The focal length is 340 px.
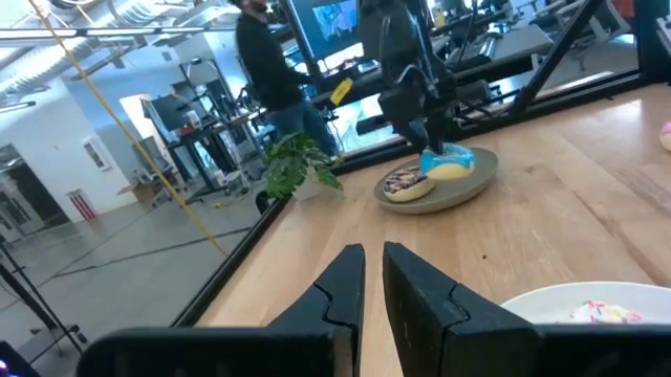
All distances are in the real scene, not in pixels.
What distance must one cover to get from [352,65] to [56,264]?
4444 millimetres

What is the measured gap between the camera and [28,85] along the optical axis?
4.278m

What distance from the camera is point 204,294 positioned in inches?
19.60

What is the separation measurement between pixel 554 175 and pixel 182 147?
4.268 meters

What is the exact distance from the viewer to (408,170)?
1.925ft

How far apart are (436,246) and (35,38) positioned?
17.227 feet

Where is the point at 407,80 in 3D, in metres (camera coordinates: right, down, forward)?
(0.078, -0.127, 0.385)

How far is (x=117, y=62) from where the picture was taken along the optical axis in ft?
14.300

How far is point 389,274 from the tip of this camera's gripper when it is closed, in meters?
0.018

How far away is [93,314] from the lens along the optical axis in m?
2.520

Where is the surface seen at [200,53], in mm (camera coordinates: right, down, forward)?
(-1902, -1913, 4671)

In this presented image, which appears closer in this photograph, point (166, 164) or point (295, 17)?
point (295, 17)

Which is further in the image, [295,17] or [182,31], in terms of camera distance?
[182,31]

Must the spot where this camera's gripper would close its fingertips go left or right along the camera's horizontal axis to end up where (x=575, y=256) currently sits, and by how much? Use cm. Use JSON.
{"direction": "right", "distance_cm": 20.8}

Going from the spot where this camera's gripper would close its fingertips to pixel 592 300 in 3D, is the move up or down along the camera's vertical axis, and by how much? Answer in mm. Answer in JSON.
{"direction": "down", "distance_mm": 61}

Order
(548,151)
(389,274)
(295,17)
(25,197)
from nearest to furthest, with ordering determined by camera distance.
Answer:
(389,274) → (548,151) → (295,17) → (25,197)

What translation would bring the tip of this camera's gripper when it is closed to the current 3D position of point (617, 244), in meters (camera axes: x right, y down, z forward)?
(0.242, 0.029, 0.194)

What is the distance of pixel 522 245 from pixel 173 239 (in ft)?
11.719

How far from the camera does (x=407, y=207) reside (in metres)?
0.486

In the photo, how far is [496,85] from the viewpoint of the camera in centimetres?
102.4

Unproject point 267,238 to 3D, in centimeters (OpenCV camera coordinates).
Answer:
(-13.0, 8.5, 62.7)

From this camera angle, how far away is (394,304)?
0.292ft

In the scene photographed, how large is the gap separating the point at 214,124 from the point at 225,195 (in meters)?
0.869

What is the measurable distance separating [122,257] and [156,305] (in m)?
1.589

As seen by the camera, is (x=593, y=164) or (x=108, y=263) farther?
(x=108, y=263)

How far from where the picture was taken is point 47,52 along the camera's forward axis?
4.266 meters

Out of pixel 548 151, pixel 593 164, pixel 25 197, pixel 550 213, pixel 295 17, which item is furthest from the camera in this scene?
pixel 25 197
